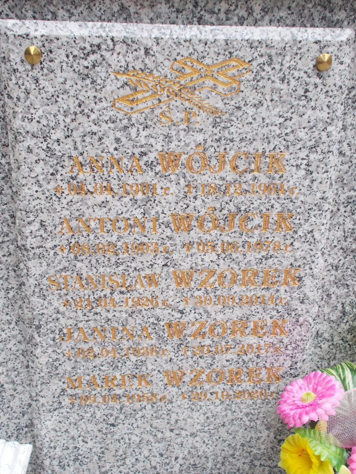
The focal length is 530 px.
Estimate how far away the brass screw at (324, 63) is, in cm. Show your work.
Opposite edges: (324, 53), (324, 71)
True span ≈ 2.4 cm
Span in the image = 71 - 53 = 18 px
Depth = focal length * true span / span in the image = 530 * 2.4 / 18 = 70.7 cm
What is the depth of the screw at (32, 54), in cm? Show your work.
Opposite edges: (32, 45), (32, 64)
True span ≈ 2.4 cm
Span in the image = 64 - 45 = 19 px
Depth = focal length * true span / span in the image = 530 * 2.4 / 19 = 66.9 cm
